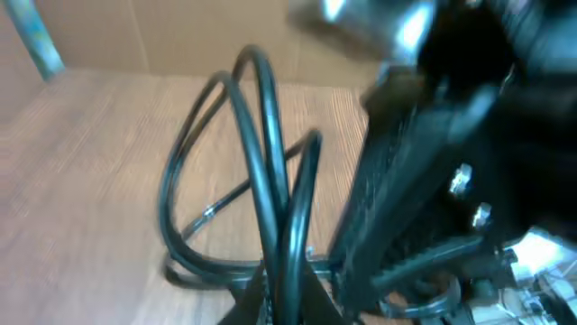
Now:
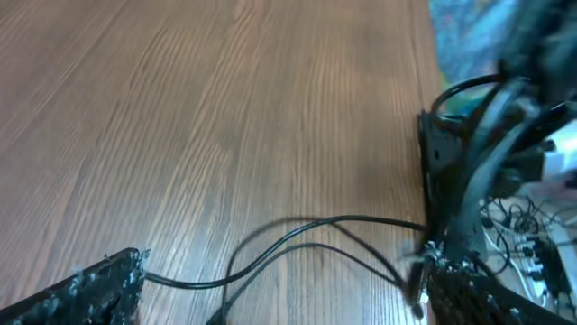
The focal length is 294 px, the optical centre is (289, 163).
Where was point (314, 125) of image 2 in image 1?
hidden
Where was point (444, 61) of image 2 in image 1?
hidden
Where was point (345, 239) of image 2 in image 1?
out of view
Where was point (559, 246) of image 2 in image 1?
[564, 298]
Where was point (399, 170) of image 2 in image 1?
hidden
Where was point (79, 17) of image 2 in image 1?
[33, 165]
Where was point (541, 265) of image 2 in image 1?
[555, 324]
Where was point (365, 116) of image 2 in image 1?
[332, 222]
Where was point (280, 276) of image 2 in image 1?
out of view
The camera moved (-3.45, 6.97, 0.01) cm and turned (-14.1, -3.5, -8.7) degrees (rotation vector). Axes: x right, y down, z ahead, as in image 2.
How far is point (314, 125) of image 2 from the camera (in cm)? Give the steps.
Same point in image 1: hidden, so can't triangulate
Depth by eye ~ 47.9 cm
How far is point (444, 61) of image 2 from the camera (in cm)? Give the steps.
Same point in image 1: hidden, so can't triangulate
Depth by eye ~ 89.7 cm
